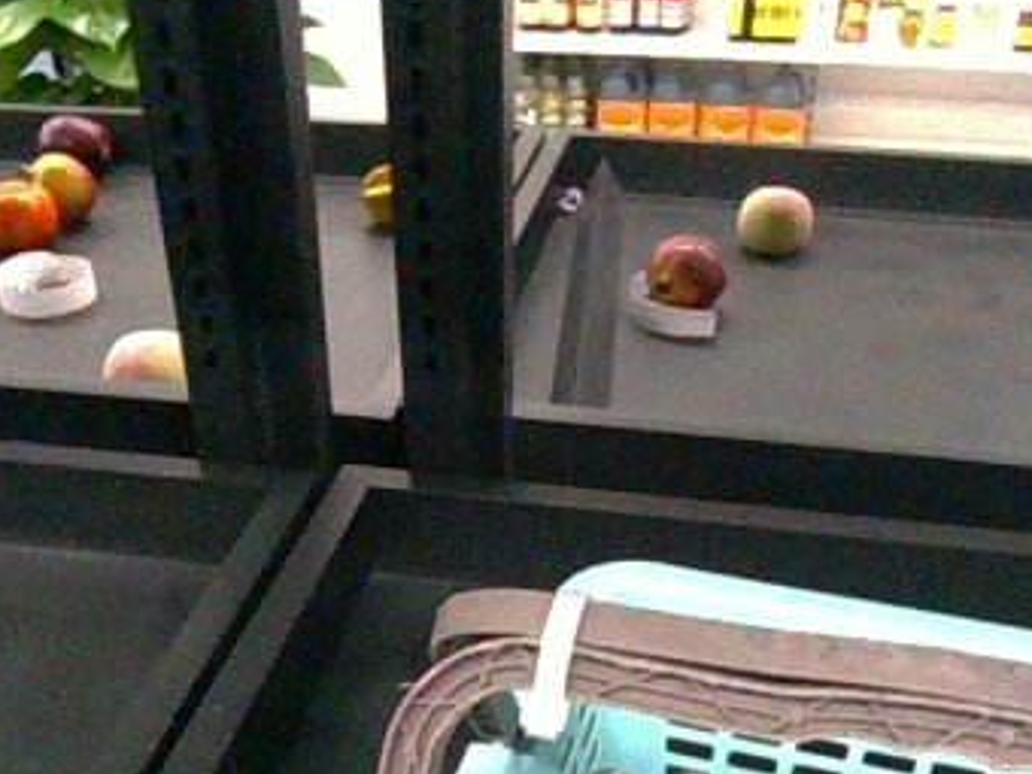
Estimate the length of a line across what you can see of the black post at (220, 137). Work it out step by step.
Real size ≈ 9.2 cm
Edge pixels: (149, 144), (306, 129)
Size in the image = √((306 - 149)² + (144 - 129)²) = 158 px
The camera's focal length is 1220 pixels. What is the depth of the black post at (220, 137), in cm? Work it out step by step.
Depth = focal length × real size / size in the image = 1220 × 9.2 / 158 = 71.0 cm
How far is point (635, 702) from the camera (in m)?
0.29
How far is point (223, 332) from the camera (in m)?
0.77
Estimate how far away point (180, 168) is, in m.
0.71
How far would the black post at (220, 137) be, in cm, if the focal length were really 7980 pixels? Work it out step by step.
Depth = focal length × real size / size in the image = 7980 × 9.2 / 158 = 464.7 cm
